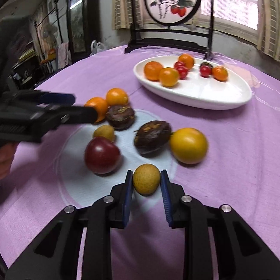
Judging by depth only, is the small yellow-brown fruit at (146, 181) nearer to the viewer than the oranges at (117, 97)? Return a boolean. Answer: true
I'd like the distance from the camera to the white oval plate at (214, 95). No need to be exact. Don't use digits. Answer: twenty-one centimetres
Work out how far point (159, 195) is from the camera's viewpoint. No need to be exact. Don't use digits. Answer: twelve centimetres
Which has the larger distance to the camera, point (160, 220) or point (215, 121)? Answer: point (215, 121)
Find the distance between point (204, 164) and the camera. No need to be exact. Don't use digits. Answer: thirteen centimetres
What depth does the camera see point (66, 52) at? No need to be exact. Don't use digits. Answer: one hundred thirty-five centimetres
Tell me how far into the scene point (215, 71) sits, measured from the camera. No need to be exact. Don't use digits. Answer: twenty-five centimetres
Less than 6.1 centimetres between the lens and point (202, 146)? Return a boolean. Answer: false
